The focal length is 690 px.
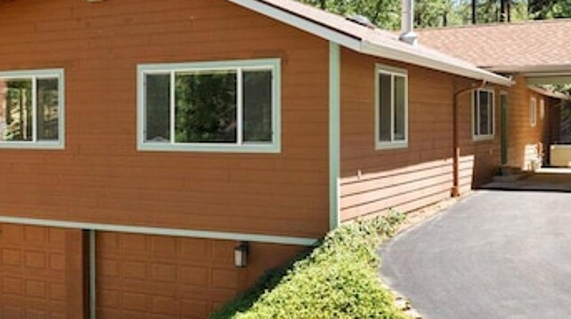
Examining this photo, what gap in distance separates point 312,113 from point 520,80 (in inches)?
423

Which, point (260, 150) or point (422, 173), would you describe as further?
point (422, 173)

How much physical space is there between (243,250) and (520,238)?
3568mm

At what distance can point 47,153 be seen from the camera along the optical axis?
9929mm

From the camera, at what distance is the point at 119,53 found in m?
9.29

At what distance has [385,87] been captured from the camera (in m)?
9.56

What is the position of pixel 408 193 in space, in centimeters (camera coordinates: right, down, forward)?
(185, 51, 1045)

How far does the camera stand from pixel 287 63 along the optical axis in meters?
8.22

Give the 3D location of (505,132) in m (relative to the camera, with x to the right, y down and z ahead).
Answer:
(5.35, -0.67, 16.93)

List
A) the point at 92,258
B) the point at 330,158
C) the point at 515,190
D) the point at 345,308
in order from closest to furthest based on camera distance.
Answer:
the point at 345,308 < the point at 330,158 < the point at 92,258 < the point at 515,190

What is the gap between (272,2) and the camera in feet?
27.3

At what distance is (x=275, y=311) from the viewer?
622cm

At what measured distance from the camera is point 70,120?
9665 millimetres

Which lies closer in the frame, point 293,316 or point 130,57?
point 293,316

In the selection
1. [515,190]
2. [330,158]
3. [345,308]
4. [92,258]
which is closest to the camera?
[345,308]

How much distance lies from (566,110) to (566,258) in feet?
101

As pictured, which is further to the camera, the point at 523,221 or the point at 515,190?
the point at 515,190

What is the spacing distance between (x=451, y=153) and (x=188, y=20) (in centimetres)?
598

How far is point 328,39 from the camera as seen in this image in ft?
25.0

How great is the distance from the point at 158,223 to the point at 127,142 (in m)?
1.19

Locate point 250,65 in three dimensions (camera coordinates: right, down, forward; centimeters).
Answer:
(-43, -116, 842)

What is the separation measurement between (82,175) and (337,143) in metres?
3.89

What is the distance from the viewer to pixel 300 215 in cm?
824
